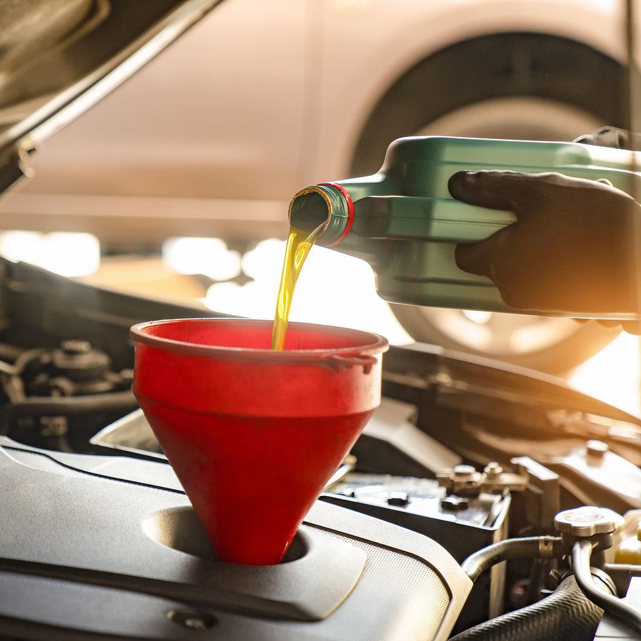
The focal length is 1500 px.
**Estimate the red funnel's real width, not how big it looks in the image.**
Approximately 6in.

**Report the depth value at the red funnel.**
Depth: 40in.

**Roughly how long would you say the fluid reservoir cap is?**
It's about 2in long.

